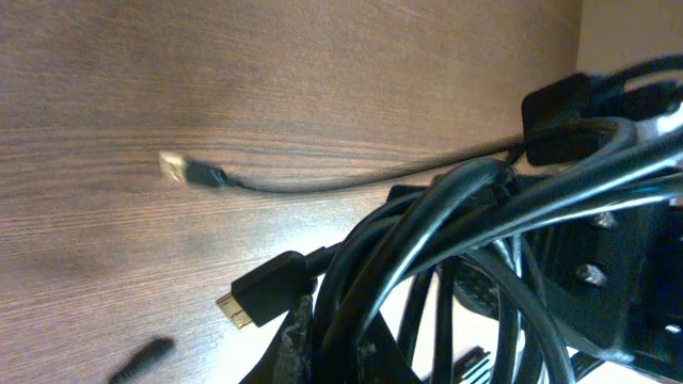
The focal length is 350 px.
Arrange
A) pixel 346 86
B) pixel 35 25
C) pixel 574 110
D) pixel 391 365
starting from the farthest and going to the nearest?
pixel 346 86
pixel 35 25
pixel 574 110
pixel 391 365

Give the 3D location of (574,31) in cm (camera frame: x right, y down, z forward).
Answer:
(49.8, -34.6, 73.5)

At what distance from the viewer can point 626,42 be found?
0.709m

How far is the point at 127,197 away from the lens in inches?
8.99

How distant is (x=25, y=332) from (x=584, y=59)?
0.992 meters

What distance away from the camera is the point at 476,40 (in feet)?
1.586

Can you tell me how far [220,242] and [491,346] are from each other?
56.2 cm

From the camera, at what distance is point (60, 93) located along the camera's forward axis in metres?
0.200

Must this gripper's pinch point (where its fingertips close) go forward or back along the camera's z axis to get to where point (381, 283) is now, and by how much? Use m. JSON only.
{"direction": "back", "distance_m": 0.021}

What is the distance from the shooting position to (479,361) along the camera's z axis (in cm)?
54.7

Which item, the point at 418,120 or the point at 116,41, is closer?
the point at 116,41

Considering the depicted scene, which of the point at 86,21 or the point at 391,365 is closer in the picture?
the point at 391,365

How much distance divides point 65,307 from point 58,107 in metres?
0.122

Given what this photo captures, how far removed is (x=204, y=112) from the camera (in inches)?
10.02

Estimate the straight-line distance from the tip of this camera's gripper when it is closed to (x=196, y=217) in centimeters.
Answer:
19.7

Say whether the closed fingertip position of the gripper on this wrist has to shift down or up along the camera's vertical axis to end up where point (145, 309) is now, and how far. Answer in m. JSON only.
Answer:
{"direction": "down", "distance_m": 0.049}

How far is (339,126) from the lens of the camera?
1.115 ft

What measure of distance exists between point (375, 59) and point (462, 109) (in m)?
0.180

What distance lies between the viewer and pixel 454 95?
463mm

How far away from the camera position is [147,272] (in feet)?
0.793

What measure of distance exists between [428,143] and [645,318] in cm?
33.8

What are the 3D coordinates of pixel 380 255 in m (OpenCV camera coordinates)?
(0.008, 0.014, 0.076)

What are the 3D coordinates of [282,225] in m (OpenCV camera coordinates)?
(-0.054, 0.029, 0.310)

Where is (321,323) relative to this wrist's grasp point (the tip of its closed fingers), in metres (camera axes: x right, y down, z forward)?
(-0.004, -0.003, -0.014)

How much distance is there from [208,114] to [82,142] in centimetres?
8.1

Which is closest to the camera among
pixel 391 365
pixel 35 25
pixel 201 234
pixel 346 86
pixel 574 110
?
pixel 391 365

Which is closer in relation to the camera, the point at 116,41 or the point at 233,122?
the point at 116,41
